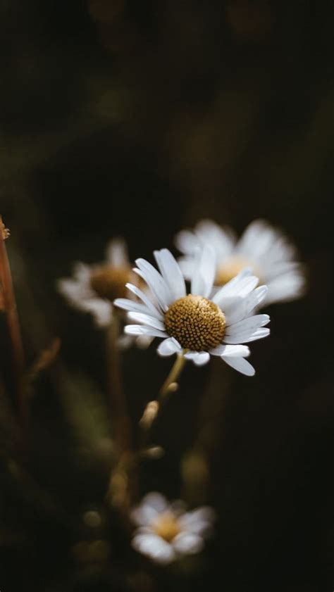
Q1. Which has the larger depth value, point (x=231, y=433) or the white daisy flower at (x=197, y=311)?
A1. Point (x=231, y=433) is the farther one.

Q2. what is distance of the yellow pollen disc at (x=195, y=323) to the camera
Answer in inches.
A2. Roughly 7.6 in from the viewpoint.

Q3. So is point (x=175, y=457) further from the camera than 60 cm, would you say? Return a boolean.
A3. false

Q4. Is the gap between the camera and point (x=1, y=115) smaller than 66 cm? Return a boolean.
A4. true

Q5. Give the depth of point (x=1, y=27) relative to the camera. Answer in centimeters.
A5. Around 28.4 cm.

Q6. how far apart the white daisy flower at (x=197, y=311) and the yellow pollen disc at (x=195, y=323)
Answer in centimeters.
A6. 0.5 cm or so.

